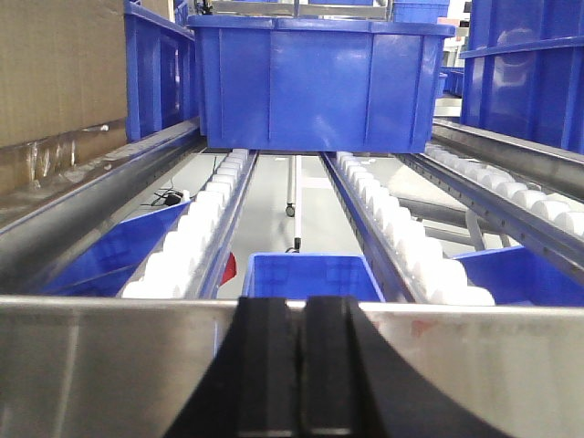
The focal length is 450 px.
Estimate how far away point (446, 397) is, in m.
0.076
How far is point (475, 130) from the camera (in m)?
0.800
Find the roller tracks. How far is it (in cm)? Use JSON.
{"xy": [376, 212], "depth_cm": 40.0}
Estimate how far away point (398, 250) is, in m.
0.316
